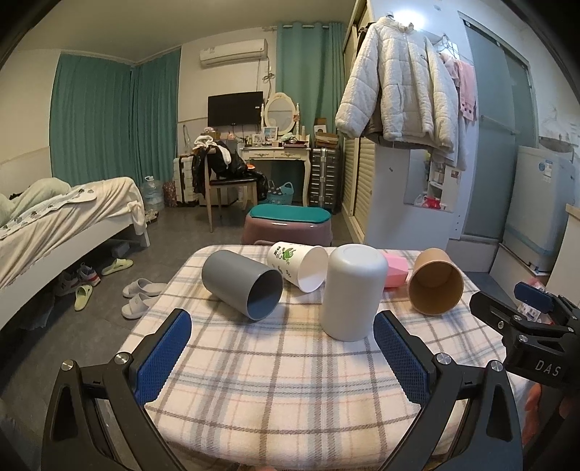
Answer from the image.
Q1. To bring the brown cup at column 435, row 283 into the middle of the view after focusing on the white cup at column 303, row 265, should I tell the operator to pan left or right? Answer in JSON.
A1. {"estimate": "right"}

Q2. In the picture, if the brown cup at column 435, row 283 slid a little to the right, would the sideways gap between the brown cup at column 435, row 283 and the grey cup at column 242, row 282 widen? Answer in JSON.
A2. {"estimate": "yes"}

